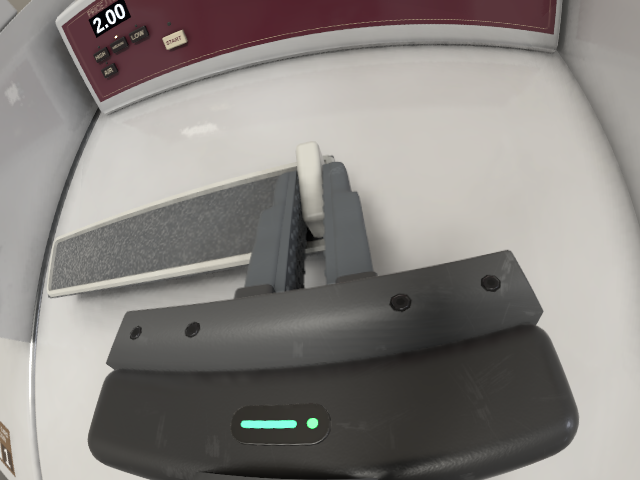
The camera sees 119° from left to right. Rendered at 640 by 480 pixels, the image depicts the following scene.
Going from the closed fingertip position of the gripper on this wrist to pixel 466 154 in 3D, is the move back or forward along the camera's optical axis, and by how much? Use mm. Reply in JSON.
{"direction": "forward", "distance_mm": 41}

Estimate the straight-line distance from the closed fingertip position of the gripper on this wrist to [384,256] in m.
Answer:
0.064

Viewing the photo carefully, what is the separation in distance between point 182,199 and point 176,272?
49 millimetres

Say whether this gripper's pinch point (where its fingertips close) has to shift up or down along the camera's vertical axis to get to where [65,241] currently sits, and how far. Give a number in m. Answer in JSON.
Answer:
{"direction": "down", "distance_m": 0.030}

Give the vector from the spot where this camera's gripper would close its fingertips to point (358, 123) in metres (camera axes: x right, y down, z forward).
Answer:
(0.032, -0.060, 0.068)

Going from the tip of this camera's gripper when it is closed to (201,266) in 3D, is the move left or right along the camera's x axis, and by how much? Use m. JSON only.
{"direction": "left", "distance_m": 0.063}

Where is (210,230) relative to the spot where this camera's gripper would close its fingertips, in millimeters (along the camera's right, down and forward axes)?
(-61, 23, 20)

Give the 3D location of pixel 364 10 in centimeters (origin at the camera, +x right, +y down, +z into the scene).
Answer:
(3.9, -20.1, 21.5)

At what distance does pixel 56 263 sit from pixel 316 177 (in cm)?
24.3

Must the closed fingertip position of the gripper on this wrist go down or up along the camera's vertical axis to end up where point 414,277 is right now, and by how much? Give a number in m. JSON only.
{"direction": "down", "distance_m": 0.037}

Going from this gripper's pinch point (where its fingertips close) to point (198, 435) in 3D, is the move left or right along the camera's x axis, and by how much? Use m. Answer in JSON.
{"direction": "left", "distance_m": 0.021}

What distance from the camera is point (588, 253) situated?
15.0 centimetres

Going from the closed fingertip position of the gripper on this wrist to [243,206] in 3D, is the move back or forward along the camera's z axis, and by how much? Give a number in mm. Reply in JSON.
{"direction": "forward", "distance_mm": 20}

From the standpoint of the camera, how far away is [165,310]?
3.05 inches

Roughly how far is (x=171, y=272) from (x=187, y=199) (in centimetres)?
4.9

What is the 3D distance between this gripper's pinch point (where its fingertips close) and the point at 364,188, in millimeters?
58

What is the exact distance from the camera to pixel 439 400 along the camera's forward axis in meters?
0.045

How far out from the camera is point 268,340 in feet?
0.208

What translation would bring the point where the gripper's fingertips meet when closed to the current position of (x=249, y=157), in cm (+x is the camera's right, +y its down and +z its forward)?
(-5.2, -3.6, 7.8)

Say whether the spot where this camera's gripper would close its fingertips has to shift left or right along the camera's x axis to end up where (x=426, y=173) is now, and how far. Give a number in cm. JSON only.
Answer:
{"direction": "right", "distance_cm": 7.4}
